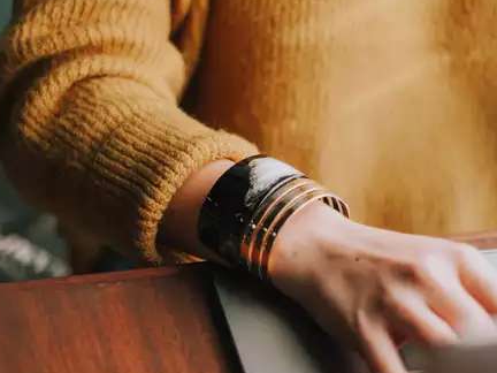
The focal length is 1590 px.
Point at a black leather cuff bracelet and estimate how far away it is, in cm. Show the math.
Pixel: (238, 203)
Endpoints: (207, 248), (272, 158)
Span in the image = √((272 - 207)² + (248 - 158)²) = 111 px
True span ≈ 6.7 cm
Depth = focal length × true span / span in the image = 1590 × 6.7 / 111 = 96.0 cm
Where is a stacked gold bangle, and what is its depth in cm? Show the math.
Pixel: (277, 219)
Endpoints: (239, 257), (319, 184)
Span in the image = √((319 - 239)² + (257 - 184)²) = 108 px
True span ≈ 6.4 cm
Depth = focal length × true span / span in the image = 1590 × 6.4 / 108 = 94.2 cm
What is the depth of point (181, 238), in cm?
99.8
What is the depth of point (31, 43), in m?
1.055
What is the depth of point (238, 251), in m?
0.948
